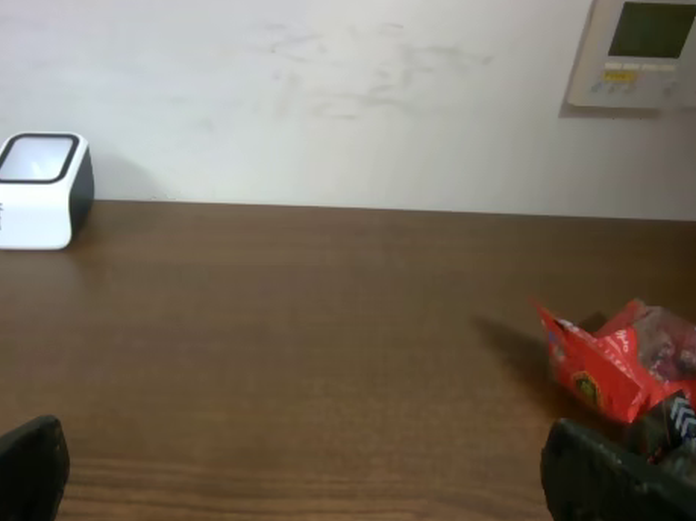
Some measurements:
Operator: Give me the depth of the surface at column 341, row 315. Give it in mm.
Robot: 429 millimetres or so.
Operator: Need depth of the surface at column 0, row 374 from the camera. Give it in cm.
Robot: The camera is 32.3 centimetres from the surface at column 0, row 374.
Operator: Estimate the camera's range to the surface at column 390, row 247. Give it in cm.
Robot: Around 55.0 centimetres.
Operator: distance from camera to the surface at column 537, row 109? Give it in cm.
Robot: 61.4 centimetres, roughly.
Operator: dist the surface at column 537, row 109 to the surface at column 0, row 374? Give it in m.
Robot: Looks like 0.613 metres.
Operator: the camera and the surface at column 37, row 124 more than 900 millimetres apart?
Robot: No.
